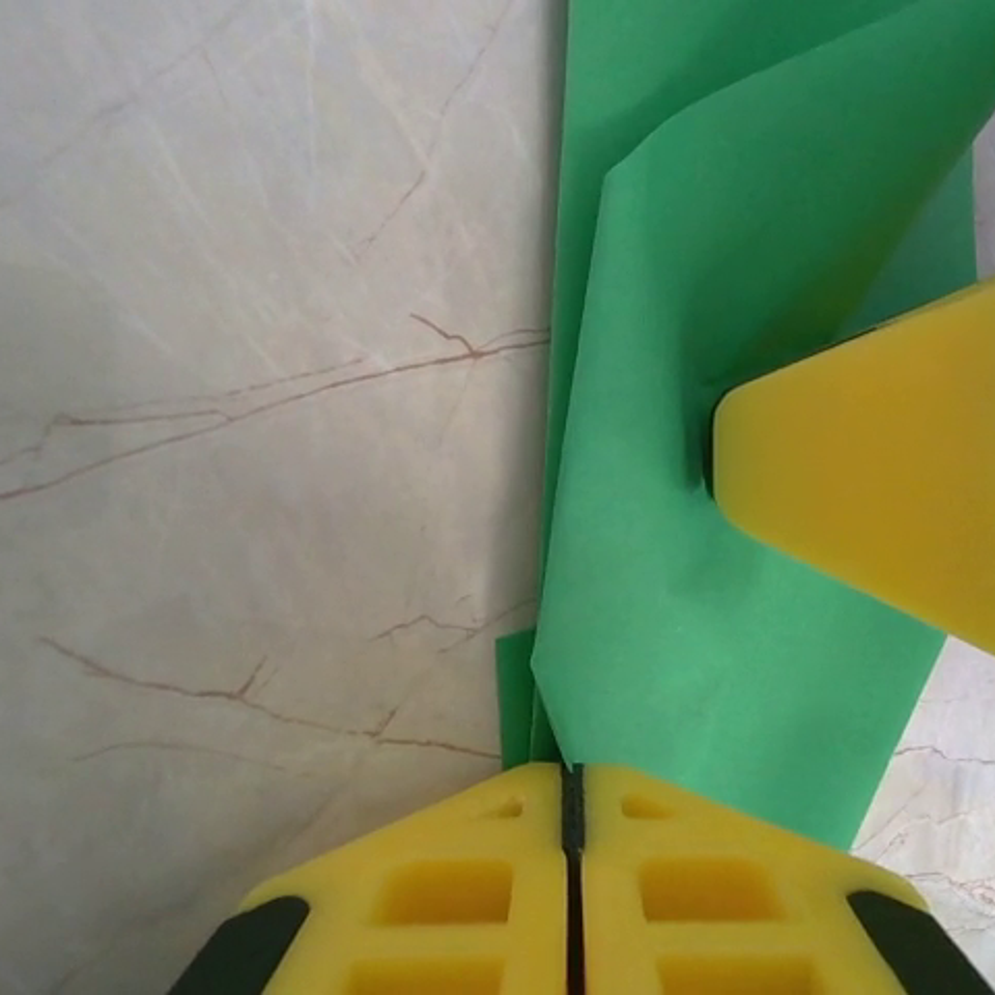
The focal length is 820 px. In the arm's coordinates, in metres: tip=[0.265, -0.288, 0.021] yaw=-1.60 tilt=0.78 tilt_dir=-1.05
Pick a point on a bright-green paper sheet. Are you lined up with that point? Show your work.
Bright-green paper sheet: at (765, 154)
Going straight down, the gripper lands at: (551, 796)
Error right in the image ≈ 0.025 m
Error up in the image ≈ 0.076 m
Image right, in the arm's axes = (cos(yaw), sin(yaw)) = (cos(-1.60), sin(-1.60)) = (-0.029, -1.000)
Image up, in the arm's axes = (-sin(yaw), cos(yaw)) = (1.000, -0.029)
Move = error right * image right + error up * image up = 0.025 * (-0.029, -1.000) + 0.076 * (1.000, -0.029) = (0.075, -0.027) m
Target = tip + move = (0.265, -0.288) + (0.075, -0.027) = (0.340, -0.315) m
Length of the move = sqrt(0.075^2 + (-0.027)^2) = 0.080 m
Lined up (within 0.02 m)? 0.080 >= 0.02, so no
